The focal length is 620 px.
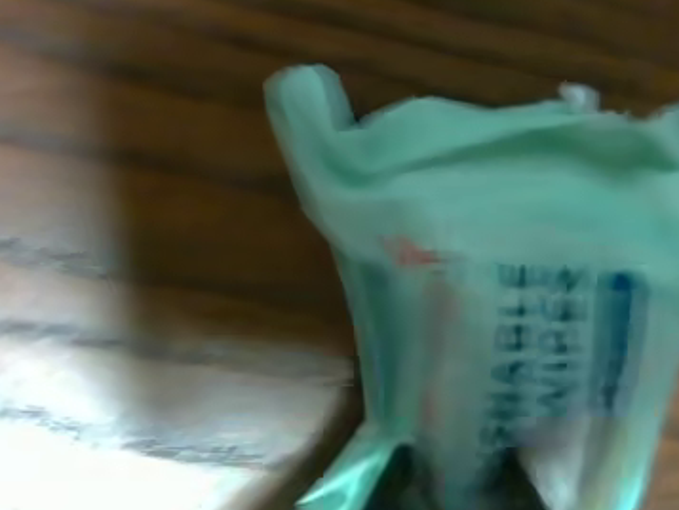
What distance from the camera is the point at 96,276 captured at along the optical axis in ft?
0.33

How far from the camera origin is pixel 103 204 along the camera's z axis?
0.10m

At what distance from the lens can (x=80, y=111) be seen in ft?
0.31

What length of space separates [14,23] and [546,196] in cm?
8.0

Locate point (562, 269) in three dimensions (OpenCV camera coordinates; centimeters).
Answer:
(3.8, 0.2, 10.0)

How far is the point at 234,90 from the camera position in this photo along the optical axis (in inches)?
3.78

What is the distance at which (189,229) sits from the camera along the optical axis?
0.10 metres

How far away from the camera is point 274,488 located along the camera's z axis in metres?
0.11

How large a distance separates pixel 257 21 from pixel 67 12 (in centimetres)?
2.5

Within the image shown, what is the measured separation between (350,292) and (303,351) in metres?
0.01

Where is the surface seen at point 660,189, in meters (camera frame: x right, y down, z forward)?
(0.057, -0.012, 0.103)

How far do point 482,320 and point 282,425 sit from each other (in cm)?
4.0

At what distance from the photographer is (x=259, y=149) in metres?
0.10

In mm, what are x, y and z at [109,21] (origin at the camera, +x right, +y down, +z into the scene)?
(-31, -32, 91)

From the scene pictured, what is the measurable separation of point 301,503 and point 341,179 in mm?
60

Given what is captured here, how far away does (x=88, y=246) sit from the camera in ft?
0.32

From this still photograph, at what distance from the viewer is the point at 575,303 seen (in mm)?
102

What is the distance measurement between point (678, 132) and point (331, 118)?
0.208ft
